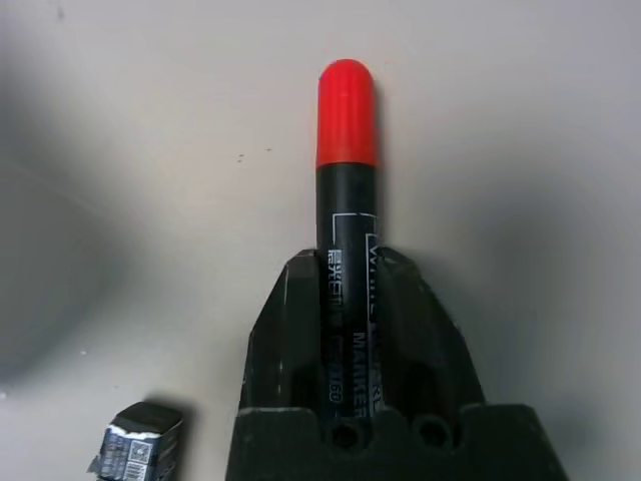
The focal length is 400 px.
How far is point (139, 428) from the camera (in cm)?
10.8
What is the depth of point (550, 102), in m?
0.119
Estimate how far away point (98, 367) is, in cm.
12.0
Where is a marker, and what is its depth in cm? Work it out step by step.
Pixel: (348, 145)
Edge pixels: (318, 239), (376, 238)
Size in the image = sqrt((376 - 318)**2 + (239 - 238)**2) = 58 px
Actual size ~ 1.6 cm
Distance = focal length * actual size / size in the image = 400 * 1.6 / 58 = 11.0 cm
